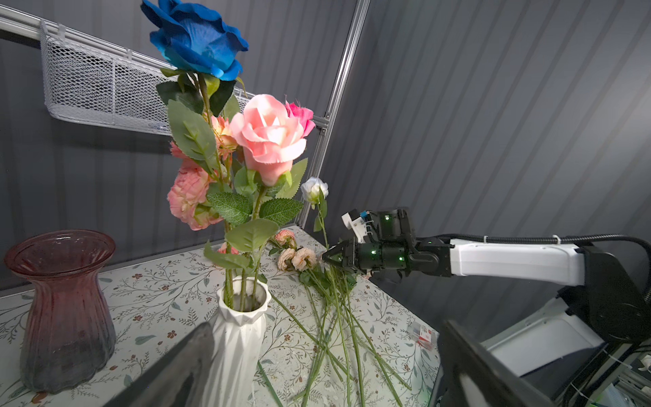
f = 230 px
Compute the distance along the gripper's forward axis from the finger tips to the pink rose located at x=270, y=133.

10.3 centimeters

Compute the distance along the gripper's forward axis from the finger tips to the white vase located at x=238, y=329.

13.4 centimeters

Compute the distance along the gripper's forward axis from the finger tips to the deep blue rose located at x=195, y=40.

15.6 centimeters

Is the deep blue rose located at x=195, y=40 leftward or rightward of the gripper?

left

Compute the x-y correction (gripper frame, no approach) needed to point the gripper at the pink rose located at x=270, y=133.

left 3.7 centimeters and up 5.7 centimeters

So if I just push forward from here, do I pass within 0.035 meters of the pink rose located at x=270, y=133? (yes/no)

no

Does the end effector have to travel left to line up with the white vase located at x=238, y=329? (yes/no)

yes

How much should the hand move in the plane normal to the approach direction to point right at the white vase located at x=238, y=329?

left 11.0 centimeters and down 17.8 centimeters

